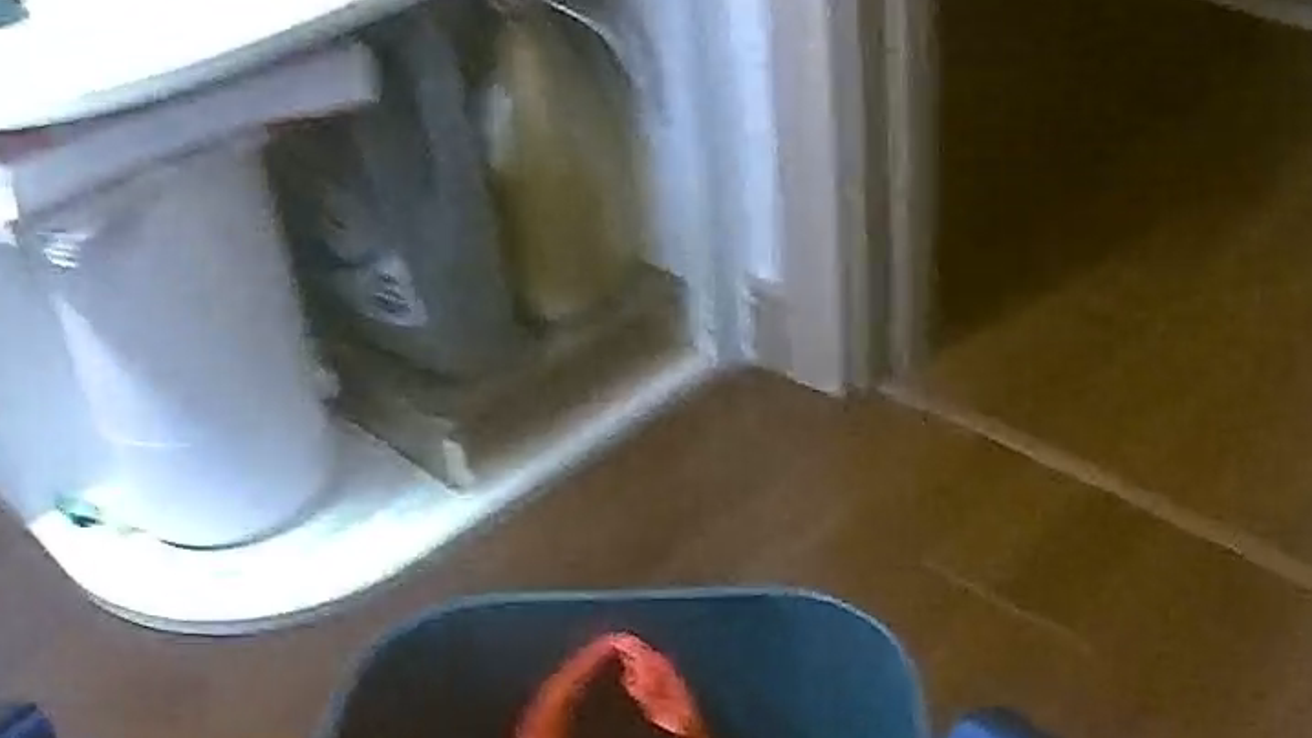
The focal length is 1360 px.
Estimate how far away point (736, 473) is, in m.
1.23
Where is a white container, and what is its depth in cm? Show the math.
Pixel: (172, 286)
Opposite edges: (79, 385), (303, 325)
Span in the image = √((303 − 79)² + (385 − 325)²) = 232 px
Real span ≈ 23.2 cm
Depth = focal length × real span / span in the image = 1360 × 23.2 / 232 = 136.0 cm
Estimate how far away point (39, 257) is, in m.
1.29
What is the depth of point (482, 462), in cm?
136.2
